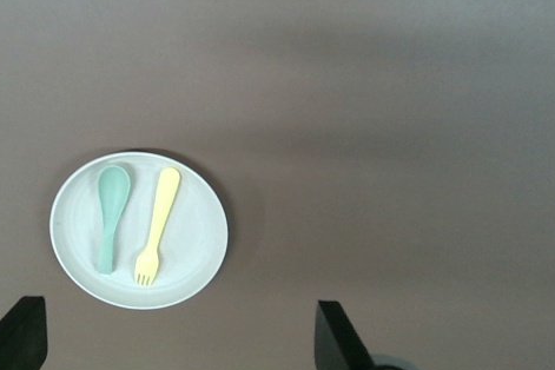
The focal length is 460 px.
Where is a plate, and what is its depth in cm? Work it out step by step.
Position in the image: (196, 236)
Opposite edges: (50, 230), (226, 230)
Apparent span = 226 - 50 = 176 px
True span ≈ 19.8 cm
Depth = focal length × true span / apparent span = 460 × 19.8 / 176 = 51.8 cm
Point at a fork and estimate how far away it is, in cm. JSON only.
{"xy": [149, 263], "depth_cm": 53.4}
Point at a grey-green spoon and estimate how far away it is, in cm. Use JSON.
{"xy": [114, 183], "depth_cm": 50.3}
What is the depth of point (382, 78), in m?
0.479
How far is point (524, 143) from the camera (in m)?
0.503
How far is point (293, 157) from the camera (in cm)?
50.5
